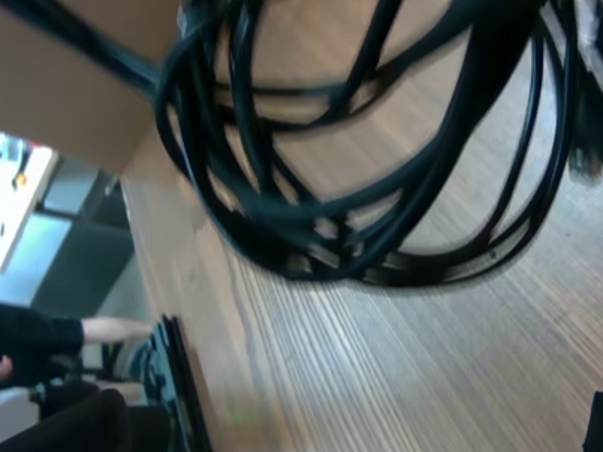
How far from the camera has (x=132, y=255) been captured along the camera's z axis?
2.892m

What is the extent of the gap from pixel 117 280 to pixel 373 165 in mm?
2843

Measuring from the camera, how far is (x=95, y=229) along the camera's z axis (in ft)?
8.528

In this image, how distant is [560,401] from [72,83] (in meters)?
0.805

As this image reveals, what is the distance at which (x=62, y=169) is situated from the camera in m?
2.395

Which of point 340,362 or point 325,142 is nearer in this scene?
point 340,362

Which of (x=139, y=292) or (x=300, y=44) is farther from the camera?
(x=139, y=292)

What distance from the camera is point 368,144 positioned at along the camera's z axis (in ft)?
1.415

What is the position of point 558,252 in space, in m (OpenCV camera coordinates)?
(0.155, 0.016, 0.275)

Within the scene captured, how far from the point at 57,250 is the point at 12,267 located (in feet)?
0.768

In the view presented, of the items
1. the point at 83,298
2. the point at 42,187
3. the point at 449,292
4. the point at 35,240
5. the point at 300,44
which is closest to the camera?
the point at 449,292

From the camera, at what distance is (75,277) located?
9.488ft

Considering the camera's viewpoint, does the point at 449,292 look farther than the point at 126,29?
No

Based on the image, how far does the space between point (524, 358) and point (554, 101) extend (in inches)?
6.58

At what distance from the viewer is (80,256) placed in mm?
2798

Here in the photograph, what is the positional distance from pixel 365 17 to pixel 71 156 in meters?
0.609

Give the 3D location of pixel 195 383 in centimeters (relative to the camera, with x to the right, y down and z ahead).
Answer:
(-11.7, 17.8, 56.1)

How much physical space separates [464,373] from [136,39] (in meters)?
0.713

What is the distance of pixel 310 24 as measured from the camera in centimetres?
55.6

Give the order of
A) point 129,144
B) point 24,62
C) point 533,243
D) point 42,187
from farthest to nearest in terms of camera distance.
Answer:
1. point 42,187
2. point 129,144
3. point 24,62
4. point 533,243

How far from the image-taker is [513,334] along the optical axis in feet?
0.933

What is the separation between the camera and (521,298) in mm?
286

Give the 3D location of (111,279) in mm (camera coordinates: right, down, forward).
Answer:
(-1089, 312, 2980)
